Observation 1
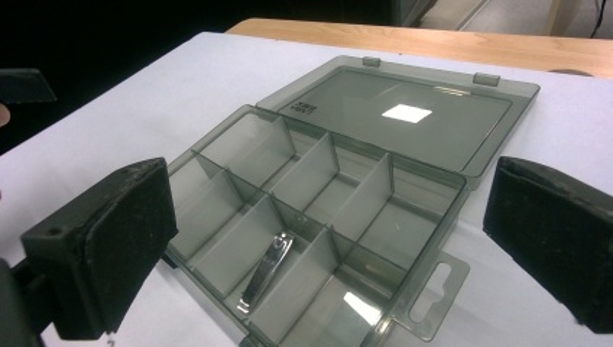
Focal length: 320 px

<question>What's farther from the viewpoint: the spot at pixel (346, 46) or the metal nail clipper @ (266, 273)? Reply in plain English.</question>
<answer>The spot at pixel (346, 46) is the farther one.</answer>
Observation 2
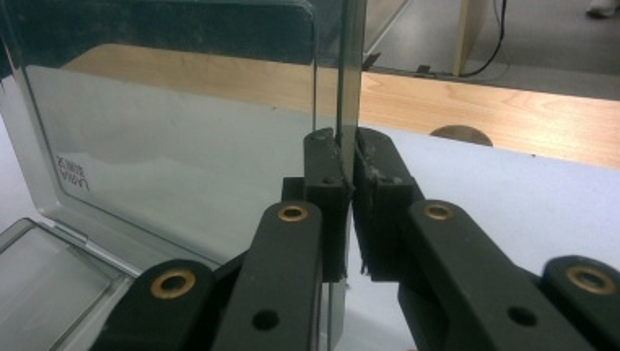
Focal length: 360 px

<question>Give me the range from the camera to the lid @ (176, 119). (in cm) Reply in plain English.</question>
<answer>I'd say 15.2 cm.</answer>
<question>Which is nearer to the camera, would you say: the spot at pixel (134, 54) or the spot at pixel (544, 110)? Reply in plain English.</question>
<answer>The spot at pixel (134, 54) sits closer.</answer>
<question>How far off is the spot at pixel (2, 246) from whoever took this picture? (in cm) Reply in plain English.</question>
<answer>The depth is 19.8 cm.</answer>
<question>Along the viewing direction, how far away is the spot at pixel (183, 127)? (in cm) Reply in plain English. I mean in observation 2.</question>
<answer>Maybe 15.1 cm.</answer>
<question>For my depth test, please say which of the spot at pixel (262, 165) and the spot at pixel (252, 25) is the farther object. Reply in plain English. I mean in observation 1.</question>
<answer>The spot at pixel (252, 25) is the farther one.</answer>
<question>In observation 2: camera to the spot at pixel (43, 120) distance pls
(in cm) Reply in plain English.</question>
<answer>Roughly 19.2 cm.</answer>
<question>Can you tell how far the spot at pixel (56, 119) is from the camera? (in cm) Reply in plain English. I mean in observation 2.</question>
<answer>Maybe 18.8 cm.</answer>
